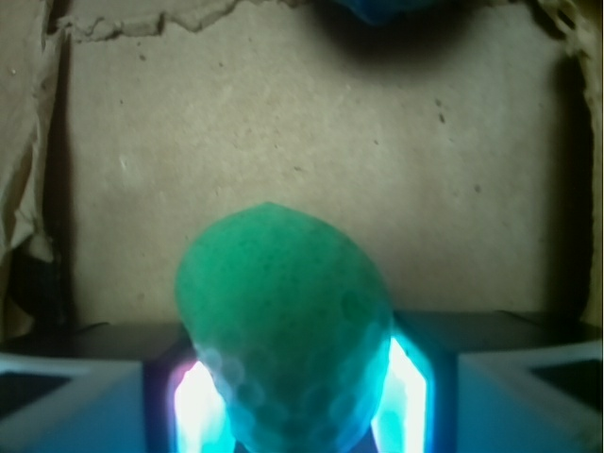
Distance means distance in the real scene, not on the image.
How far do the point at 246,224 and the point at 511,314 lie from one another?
0.054 meters

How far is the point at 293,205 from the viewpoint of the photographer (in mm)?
63

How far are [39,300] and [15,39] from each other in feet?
0.208

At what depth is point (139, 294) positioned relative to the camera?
0.066m

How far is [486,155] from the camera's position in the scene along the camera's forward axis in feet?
0.195

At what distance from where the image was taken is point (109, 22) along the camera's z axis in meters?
0.065

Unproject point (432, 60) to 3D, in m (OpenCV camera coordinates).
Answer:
(0.029, -0.034, 0.060)

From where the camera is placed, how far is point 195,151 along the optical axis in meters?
0.065

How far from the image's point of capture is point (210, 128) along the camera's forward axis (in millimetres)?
64

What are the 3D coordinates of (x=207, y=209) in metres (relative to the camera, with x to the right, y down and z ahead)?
(-0.017, -0.004, 0.065)

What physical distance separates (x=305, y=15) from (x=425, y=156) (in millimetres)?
38

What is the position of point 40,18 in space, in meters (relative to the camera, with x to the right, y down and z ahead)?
(-0.058, -0.050, 0.064)

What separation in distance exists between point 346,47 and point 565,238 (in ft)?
0.193

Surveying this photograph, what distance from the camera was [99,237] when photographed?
0.066 metres

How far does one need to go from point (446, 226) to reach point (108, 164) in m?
0.072

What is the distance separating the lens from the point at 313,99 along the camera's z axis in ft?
0.206

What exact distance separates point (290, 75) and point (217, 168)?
2.4 centimetres

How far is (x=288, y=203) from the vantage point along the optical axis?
0.063 meters
